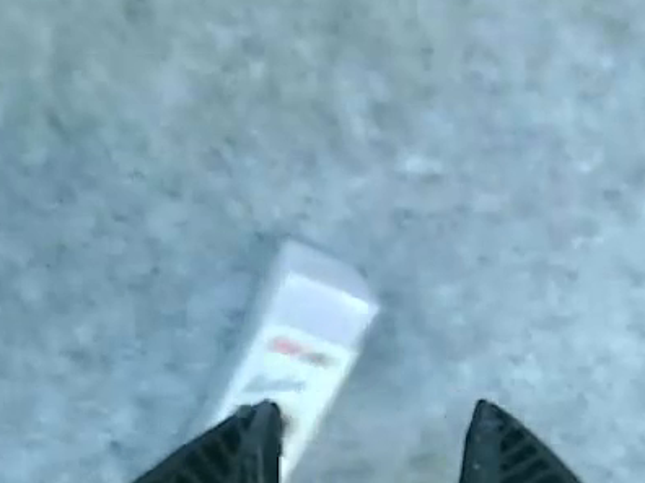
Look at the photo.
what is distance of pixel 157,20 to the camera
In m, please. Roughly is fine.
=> I'd estimate 0.11 metres.
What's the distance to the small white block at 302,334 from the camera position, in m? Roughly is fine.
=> That's 0.12 metres.
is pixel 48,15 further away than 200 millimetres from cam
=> No.
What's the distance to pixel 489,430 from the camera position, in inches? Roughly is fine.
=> I'd estimate 5 inches.
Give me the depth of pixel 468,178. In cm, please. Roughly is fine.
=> Roughly 12 centimetres from the viewpoint.
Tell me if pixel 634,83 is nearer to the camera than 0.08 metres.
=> No.
